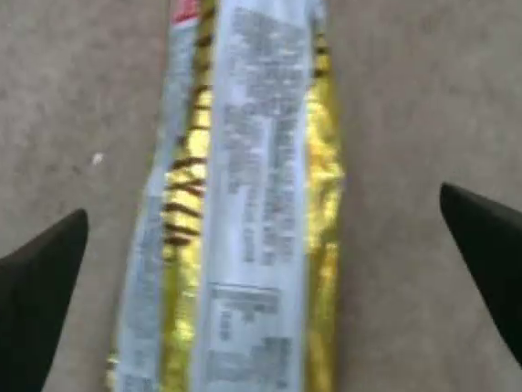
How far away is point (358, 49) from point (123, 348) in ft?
0.35

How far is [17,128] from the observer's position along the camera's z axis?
15.3cm

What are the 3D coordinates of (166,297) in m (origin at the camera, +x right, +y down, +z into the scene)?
(-0.028, 0.022, 0.132)

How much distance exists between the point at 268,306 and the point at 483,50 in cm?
9.9

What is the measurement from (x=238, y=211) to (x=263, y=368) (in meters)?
0.03

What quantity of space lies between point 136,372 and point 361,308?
7.1cm

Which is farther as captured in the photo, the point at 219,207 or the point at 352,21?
the point at 352,21

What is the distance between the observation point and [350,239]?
149 millimetres

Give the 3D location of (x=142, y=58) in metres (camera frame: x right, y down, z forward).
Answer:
(-0.042, -0.037, 0.156)

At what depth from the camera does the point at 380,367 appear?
0.474 ft

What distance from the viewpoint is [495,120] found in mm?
153

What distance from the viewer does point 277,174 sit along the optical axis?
13.4 centimetres

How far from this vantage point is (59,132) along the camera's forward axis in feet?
0.50

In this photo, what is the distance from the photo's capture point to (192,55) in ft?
0.46

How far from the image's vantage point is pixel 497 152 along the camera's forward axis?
0.499 feet

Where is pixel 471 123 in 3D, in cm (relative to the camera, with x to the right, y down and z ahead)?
(7.0, -1.8, 15.3)

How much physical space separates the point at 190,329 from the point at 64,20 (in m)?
0.10

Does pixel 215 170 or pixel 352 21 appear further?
pixel 352 21

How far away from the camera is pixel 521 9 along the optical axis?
15.8 centimetres

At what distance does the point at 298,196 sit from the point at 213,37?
0.04 meters
